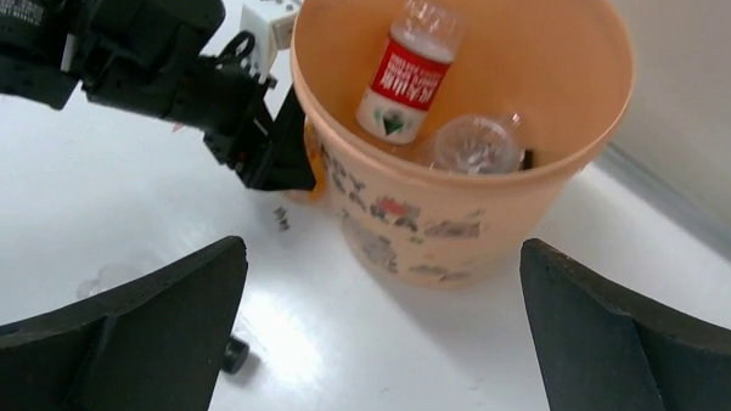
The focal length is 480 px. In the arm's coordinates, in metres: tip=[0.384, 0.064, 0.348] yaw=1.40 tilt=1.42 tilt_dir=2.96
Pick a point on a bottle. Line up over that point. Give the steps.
Bottle: pixel (426, 35)
Where the gripper would land: (371, 397)
Gap right in the picture: about 0.035 m
Gap up in the picture: about 0.256 m
Picture right, in the arm's axes = (cos(yaw), sin(yaw)) = (cos(1.40), sin(1.40)) = (0.170, 0.985)
Picture up, in the arm's axes = (-sin(yaw), cos(yaw)) = (-0.985, 0.170)
Move = gap right * picture right + gap up * picture up = 0.035 * (0.170, 0.985) + 0.256 * (-0.985, 0.170) = (-0.246, 0.078) m
Target = tip + move = (0.384, 0.064) + (-0.246, 0.078) = (0.138, 0.142) m
Distance to move = sqrt((-0.246)^2 + 0.078^2) = 0.258 m
Lined up to begin with (within 0.02 m)? 0.258 >= 0.02, so no
